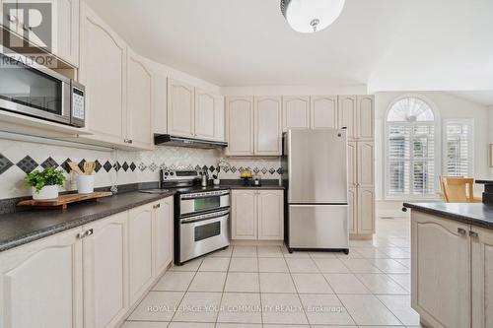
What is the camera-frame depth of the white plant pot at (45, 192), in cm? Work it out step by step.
Edges: (31, 193), (59, 191)
Physical size across the view ≈ 17.8 cm
Size in the image = √((59 - 31)² + (193 - 191)²) = 28 px
Focal length ≈ 200 px
Distance = focal length · physical size / size in the image = 200 · 17.8 / 28 = 127.1 cm
